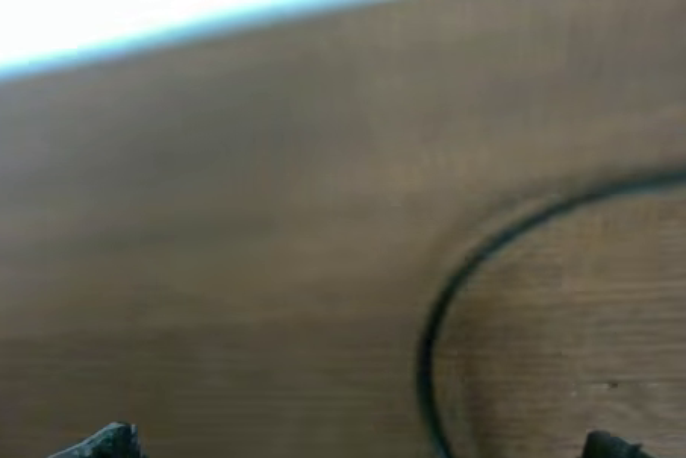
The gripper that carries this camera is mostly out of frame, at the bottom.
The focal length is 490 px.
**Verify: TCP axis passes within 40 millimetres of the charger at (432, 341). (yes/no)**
yes

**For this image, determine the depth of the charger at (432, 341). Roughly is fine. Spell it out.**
one hundred fifty-seven millimetres

